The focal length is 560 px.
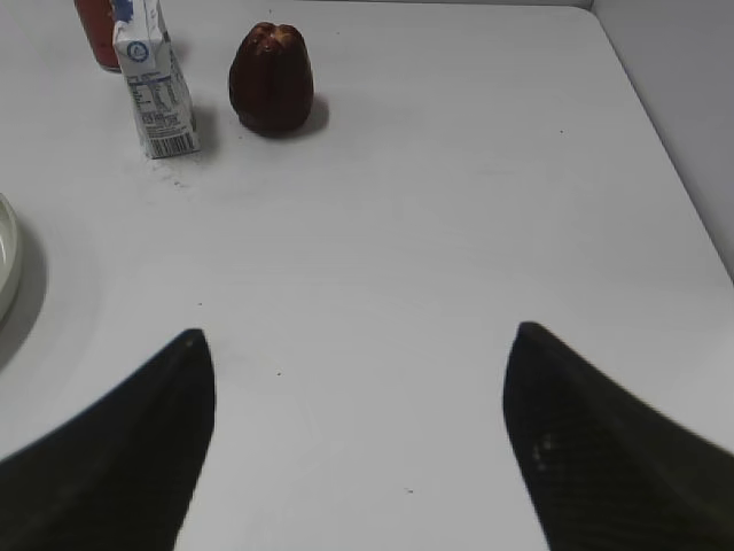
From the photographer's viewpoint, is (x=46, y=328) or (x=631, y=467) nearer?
(x=631, y=467)

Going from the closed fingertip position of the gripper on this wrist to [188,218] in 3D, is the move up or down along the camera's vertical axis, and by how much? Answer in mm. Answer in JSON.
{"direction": "up", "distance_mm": 52}

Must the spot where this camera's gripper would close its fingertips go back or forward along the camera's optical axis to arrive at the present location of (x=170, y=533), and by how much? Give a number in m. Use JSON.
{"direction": "back", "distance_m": 0.025}

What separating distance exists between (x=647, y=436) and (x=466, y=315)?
0.278 meters

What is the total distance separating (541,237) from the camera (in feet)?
1.295

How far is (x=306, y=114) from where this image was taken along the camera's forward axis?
0.469m

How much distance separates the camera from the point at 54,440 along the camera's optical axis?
3.08 inches

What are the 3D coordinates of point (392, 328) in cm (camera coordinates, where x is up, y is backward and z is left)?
(-4.6, -34.7, -1.4)

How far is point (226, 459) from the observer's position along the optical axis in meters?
0.298

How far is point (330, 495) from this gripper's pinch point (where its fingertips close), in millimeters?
193

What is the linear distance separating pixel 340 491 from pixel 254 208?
0.212 metres

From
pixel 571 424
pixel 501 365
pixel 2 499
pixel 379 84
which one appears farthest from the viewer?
pixel 379 84

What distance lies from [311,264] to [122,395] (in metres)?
0.291

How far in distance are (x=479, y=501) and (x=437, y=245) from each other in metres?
0.169

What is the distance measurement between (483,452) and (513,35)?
42.8 cm

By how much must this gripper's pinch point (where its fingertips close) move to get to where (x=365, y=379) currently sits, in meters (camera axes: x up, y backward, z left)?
(-0.047, -0.205, 0.001)

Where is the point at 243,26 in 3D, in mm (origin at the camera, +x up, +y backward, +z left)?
(233, -581, 129)

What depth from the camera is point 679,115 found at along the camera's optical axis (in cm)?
45.9

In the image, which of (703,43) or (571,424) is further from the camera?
(703,43)

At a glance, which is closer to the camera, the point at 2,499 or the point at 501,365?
the point at 2,499

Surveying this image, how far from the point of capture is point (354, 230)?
0.400 meters

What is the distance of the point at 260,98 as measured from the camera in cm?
43.8

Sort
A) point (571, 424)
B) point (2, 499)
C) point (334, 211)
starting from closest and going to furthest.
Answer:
point (2, 499) < point (571, 424) < point (334, 211)

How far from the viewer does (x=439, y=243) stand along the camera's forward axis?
39.3cm

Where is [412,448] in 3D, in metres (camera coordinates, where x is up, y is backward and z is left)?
(-0.103, -0.302, -0.023)

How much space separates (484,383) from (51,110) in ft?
1.419

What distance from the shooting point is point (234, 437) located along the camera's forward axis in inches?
12.03
